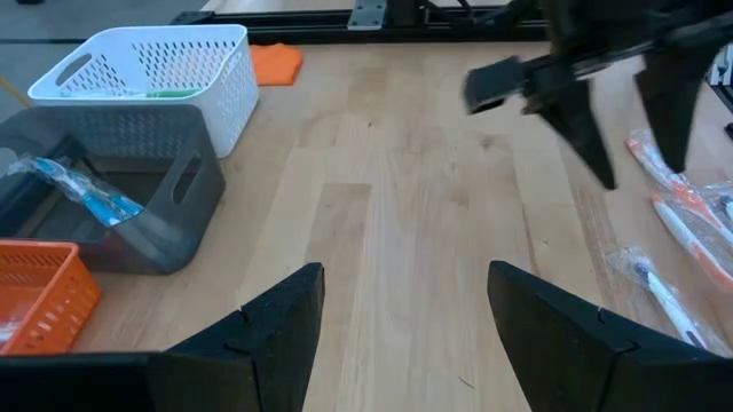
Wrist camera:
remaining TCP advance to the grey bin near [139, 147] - 29.0 cm
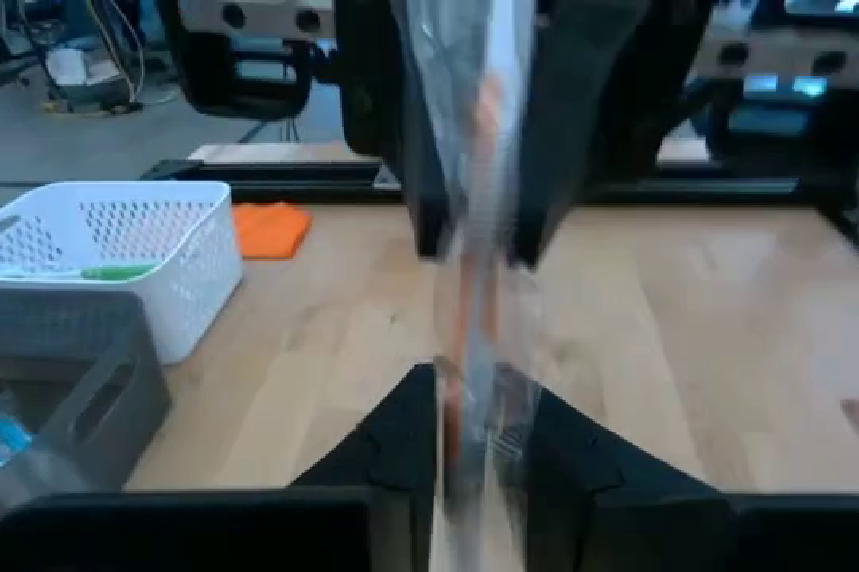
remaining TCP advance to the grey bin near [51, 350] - 24.3 cm
